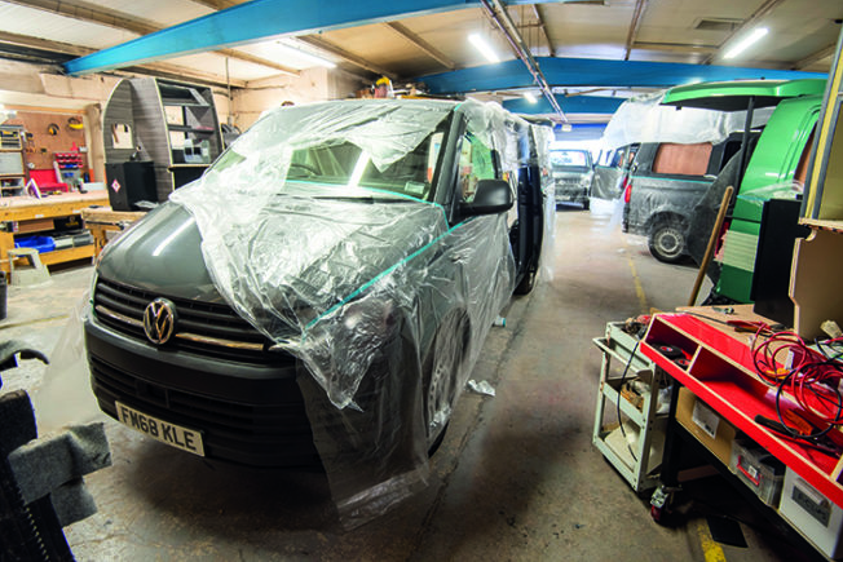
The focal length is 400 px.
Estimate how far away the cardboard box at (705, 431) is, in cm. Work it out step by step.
Edge pixels: (680, 388), (728, 465)
Physical size ≈ 34.5 cm
Apparent size = sqrt((728 - 680)^2 + (465 - 388)^2) = 91 px
Distance from the camera = focal length * physical size / apparent size = 400 * 34.5 / 91 = 151.6 cm
